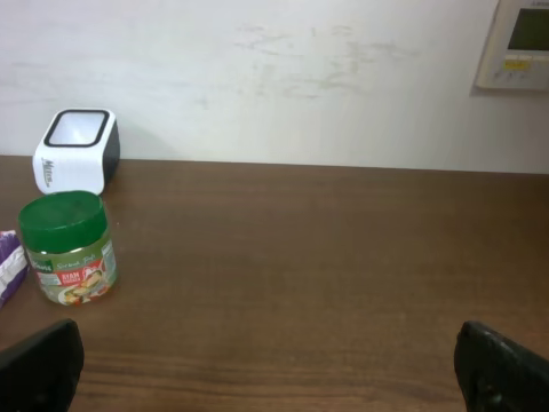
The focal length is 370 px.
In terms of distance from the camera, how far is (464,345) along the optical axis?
92 millimetres

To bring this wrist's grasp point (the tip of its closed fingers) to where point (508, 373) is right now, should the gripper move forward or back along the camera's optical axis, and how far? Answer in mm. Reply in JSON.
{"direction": "back", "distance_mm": 19}

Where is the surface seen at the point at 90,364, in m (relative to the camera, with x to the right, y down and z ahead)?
(-0.140, 0.121, 0.278)

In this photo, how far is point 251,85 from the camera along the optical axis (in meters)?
0.569

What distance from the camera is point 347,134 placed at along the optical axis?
61.4 centimetres

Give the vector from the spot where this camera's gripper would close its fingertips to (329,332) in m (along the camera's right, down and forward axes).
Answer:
(0.050, 0.074, 0.225)

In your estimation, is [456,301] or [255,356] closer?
[255,356]

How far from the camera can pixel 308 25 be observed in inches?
20.84

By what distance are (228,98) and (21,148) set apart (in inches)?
14.26

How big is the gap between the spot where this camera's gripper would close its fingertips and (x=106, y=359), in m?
0.242

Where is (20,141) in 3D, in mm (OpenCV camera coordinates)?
(-425, -108, 602)

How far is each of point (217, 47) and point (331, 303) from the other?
1.313ft

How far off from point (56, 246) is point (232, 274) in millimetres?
162

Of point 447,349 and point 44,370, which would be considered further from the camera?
point 447,349

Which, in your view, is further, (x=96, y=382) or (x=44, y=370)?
(x=96, y=382)

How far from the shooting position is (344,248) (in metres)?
0.429

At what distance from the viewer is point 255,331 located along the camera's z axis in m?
0.316

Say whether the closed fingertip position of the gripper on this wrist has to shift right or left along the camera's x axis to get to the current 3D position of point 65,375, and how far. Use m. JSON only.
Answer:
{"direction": "left", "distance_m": 0.047}

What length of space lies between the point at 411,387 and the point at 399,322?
0.216 feet

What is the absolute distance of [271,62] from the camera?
553 millimetres

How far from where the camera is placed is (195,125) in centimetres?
59.9

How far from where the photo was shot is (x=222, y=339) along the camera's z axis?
1.005 feet

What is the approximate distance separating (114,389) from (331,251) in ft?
0.837

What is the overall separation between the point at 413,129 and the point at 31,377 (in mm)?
627

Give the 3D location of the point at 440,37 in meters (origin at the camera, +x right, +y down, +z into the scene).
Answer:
(0.242, -0.246, 0.542)

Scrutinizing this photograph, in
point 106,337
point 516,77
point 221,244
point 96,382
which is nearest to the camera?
point 96,382

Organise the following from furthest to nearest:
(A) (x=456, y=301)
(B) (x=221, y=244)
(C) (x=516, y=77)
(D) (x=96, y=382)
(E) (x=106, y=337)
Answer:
(C) (x=516, y=77) > (B) (x=221, y=244) > (A) (x=456, y=301) > (E) (x=106, y=337) > (D) (x=96, y=382)
